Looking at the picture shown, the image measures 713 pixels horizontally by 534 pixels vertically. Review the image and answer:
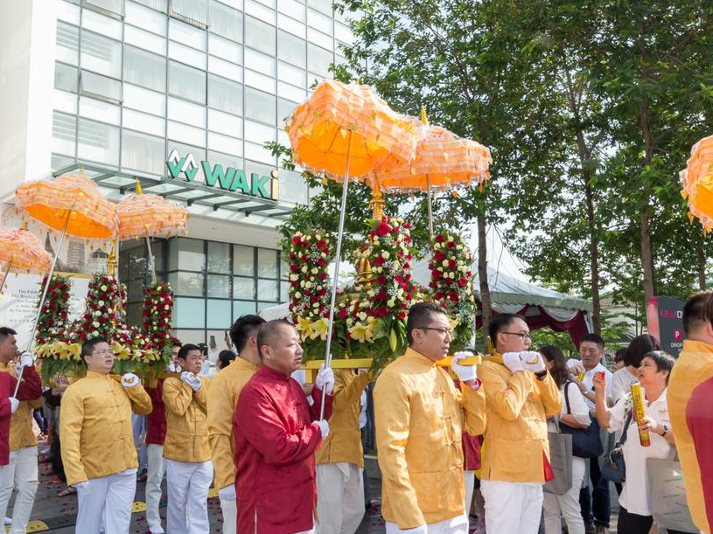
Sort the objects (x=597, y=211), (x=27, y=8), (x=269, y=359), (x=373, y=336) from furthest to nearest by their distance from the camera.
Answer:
(x=27, y=8) > (x=597, y=211) > (x=373, y=336) > (x=269, y=359)

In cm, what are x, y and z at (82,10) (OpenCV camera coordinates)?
(-807, -755, 2078)

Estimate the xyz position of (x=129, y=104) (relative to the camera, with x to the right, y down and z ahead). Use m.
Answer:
(-6.90, -4.93, 21.37)

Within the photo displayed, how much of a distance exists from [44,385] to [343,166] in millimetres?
4698

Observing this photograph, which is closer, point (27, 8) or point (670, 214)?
point (670, 214)

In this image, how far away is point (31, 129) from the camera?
1899 centimetres

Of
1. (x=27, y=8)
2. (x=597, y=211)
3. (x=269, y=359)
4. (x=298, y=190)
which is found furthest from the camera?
(x=298, y=190)

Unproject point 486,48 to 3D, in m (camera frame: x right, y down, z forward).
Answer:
(2.27, -3.81, 12.34)

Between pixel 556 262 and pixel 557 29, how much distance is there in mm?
5817

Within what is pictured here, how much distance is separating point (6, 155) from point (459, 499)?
1934 cm

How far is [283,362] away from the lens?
4150 mm

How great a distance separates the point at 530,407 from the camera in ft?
15.9

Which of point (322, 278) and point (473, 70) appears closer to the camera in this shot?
point (322, 278)

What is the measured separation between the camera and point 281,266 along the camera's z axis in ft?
87.4

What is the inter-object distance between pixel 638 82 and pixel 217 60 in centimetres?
1716

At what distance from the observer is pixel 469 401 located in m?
4.62

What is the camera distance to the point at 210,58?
23.9 metres

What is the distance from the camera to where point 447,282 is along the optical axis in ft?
17.9

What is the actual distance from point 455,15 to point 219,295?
46.0ft

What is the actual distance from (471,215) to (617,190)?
268 centimetres

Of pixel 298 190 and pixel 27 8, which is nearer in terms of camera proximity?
pixel 27 8

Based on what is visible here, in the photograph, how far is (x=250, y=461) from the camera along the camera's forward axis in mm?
4017

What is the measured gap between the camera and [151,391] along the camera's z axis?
7830mm
